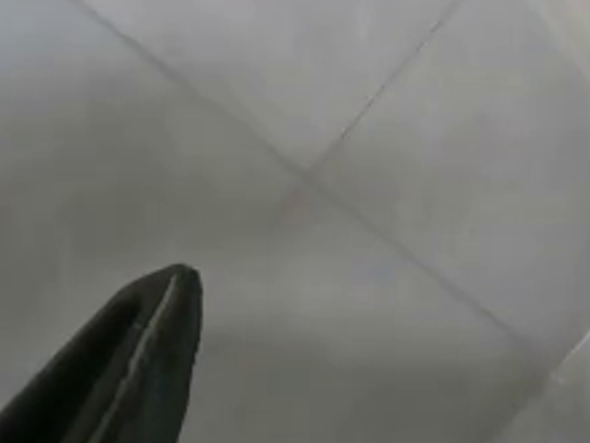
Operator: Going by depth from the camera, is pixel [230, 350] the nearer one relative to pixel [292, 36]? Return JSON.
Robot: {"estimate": false}
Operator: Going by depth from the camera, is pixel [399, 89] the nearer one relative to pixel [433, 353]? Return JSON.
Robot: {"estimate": true}
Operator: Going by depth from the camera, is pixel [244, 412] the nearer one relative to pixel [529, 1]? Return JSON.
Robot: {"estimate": false}
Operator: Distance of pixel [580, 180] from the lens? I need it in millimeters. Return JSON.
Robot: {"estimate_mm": 738}
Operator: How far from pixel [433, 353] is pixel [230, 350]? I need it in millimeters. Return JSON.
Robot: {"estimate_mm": 189}
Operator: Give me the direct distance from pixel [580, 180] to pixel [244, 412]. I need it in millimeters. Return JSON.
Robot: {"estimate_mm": 358}
